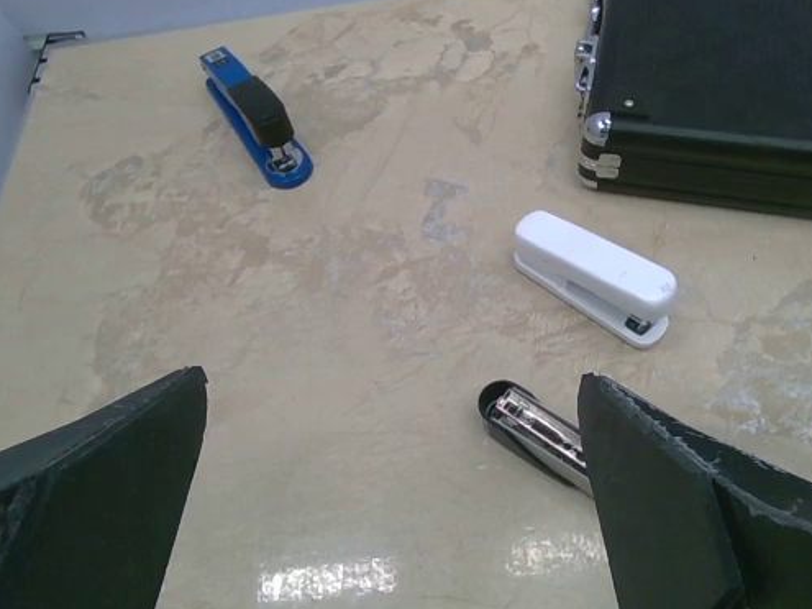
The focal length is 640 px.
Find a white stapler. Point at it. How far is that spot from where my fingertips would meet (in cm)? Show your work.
Where the fingertips would meet: at (391, 385), depth ~ 14.8 cm
White stapler: at (615, 286), depth ~ 35.7 cm
Ahead = object depth - fingertip depth = 35.7 - 14.8 = 20.9 cm
Right of the fingertips ~ 11.4 cm
Down from the fingertips ~ -2.1 cm
Distance = sqrt(ahead**2 + right**2 + down**2) = sqrt(20.9**2 + 11.4**2 + (-2.1)**2) = 23.9 cm
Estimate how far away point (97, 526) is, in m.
0.097
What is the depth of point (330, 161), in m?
0.492
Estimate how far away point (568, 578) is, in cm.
32.1
